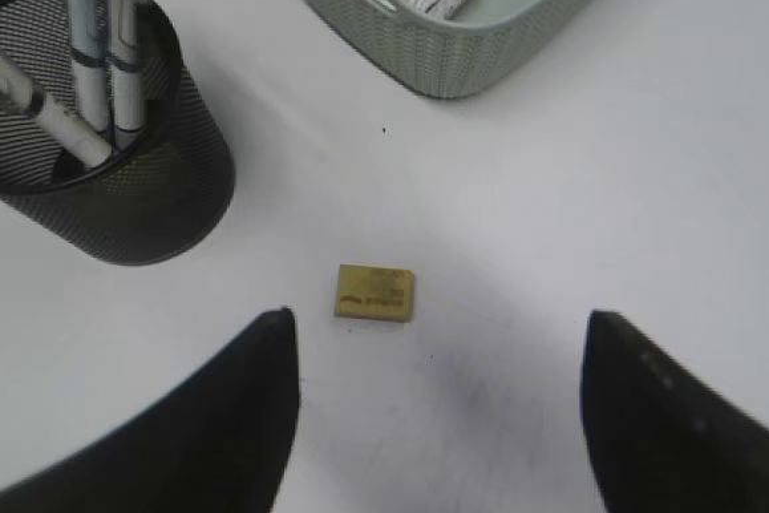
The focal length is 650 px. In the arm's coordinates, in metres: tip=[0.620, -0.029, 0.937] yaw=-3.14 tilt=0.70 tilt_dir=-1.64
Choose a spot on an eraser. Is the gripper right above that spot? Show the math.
Eraser: at (375, 293)
Spot straight below the gripper: (406, 390)
Error right in the image ≈ -0.015 m
Error up in the image ≈ 0.040 m
Image right, in the arm's axes = (cos(yaw), sin(yaw)) = (cos(-3.14), sin(-3.14)) = (-1.000, -0.002)
Image up, in the arm's axes = (-sin(yaw), cos(yaw)) = (0.002, -1.000)
Move = error right × image right + error up × image up = -0.015 × (-1.000, -0.002) + 0.040 × (0.002, -1.000) = (0.015, -0.040) m
Goal = tip + move = (0.620, -0.029) + (0.015, -0.040) = (0.635, -0.069) m
Distance to move = √(0.015² + (-0.040)²) = 0.043 m
Lined up (within 0.02 m)? 0.043 ≥ 0.02, so no
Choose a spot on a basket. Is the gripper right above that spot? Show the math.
Basket: at (452, 47)
Spot straight below the gripper: (406, 390)
Error right in the image ≈ 0.012 m
Error up in the image ≈ 0.127 m
Image right, in the arm's axes = (cos(yaw), sin(yaw)) = (cos(-3.14), sin(-3.14)) = (-1.000, -0.002)
Image up, in the arm's axes = (-sin(yaw), cos(yaw)) = (0.002, -1.000)
Move = error right × image right + error up × image up = 0.012 × (-1.000, -0.002) + 0.127 × (0.002, -1.000) = (-0.012, -0.127) m
Goal = tip + move = (0.620, -0.029) + (-0.012, -0.127) = (0.608, -0.156) m
Distance to move = √((-0.012)² + (-0.127)²) = 0.128 m
Lined up (within 0.02 m)? 0.128 ≥ 0.02, so no
